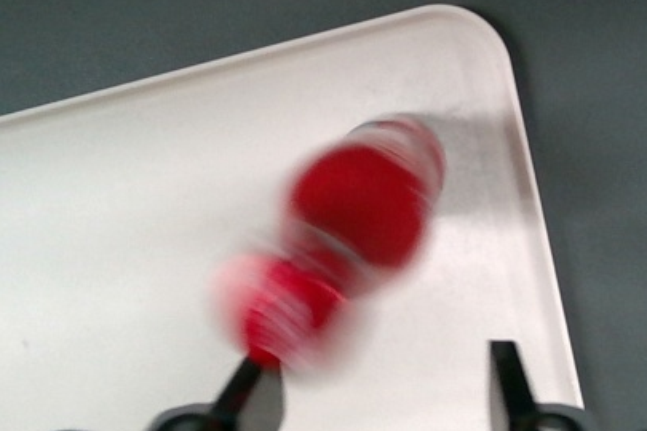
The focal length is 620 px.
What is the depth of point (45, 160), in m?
0.329
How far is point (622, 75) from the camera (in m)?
0.289
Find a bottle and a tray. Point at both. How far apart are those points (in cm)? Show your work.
Bottle: at (360, 203), depth ≈ 17.2 cm
Tray: at (67, 227), depth ≈ 33.4 cm
Gap in the image plane ≈ 17.6 cm
Depth gap = 33.4 - 17.2 = 16.2 cm
Straight-line distance = √(gap in the image plane² + depth gap²) = √(17.6² + 16.2²) = 23.9 cm
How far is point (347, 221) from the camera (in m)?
0.167
